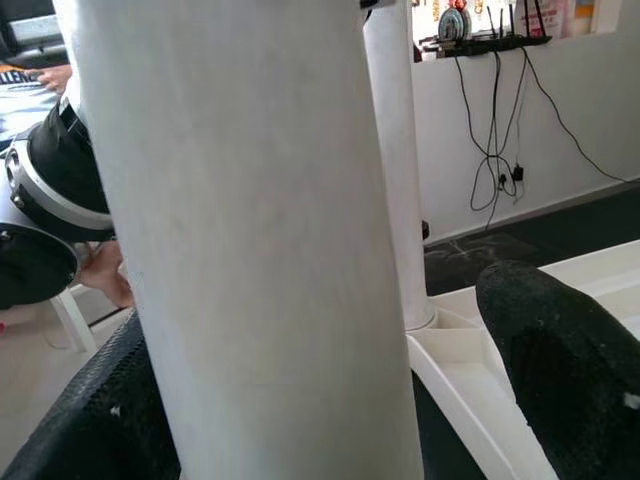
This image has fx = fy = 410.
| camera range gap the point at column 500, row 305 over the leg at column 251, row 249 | 3.0 cm. |
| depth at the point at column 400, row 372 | 6.5 cm. |
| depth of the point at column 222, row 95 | 5.2 cm. |
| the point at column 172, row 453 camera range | 6.7 cm. |
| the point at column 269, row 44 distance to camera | 5.1 cm. |
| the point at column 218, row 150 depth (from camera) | 5.3 cm. |
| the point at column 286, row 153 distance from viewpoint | 5.3 cm. |
